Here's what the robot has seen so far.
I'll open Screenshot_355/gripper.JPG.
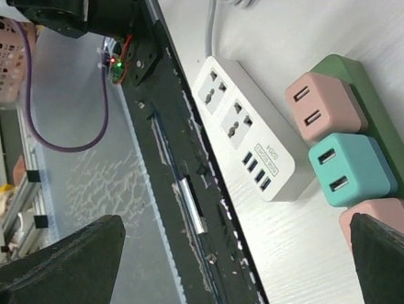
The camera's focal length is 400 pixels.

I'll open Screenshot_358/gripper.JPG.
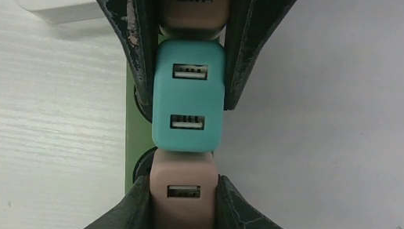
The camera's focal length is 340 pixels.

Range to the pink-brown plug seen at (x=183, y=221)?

125 millimeters

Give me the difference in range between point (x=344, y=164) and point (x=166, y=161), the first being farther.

85 millimeters

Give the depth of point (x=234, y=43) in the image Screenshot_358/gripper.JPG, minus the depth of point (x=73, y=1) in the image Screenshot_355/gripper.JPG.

-379 millimeters

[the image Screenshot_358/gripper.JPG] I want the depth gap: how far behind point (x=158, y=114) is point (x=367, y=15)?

83 millimeters

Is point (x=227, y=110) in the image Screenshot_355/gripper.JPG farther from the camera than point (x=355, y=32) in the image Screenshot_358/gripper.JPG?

yes

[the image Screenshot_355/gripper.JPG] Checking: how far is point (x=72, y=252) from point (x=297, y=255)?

264 millimeters

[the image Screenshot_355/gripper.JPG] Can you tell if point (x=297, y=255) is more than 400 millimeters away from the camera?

no

